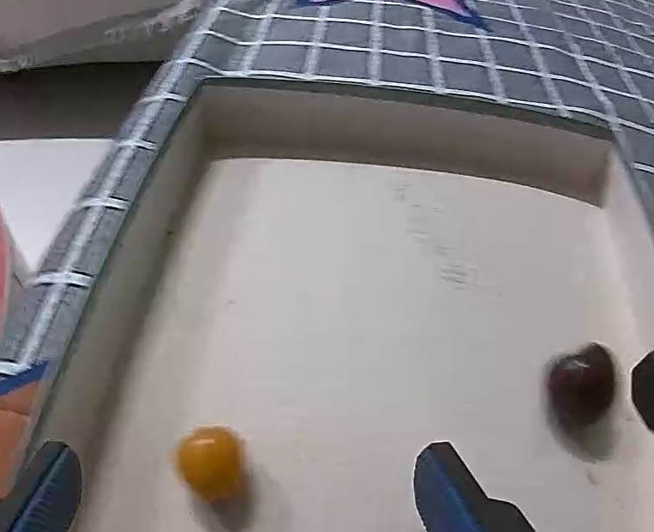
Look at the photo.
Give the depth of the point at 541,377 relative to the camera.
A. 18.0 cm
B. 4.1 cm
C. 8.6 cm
A
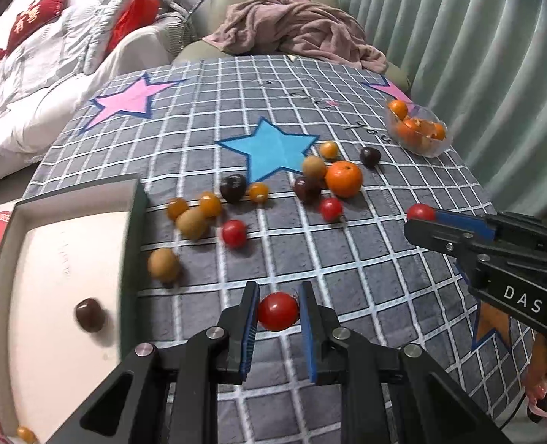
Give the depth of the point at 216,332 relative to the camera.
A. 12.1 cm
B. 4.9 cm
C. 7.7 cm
C
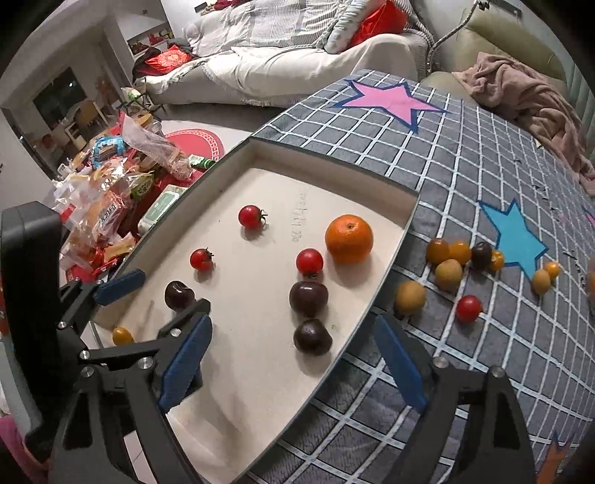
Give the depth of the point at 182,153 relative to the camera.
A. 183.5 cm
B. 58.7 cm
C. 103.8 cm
B
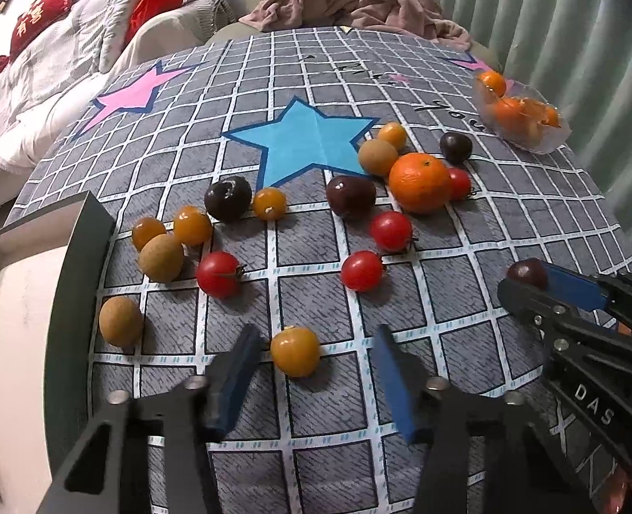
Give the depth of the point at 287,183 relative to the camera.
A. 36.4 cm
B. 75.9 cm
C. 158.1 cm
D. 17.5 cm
D
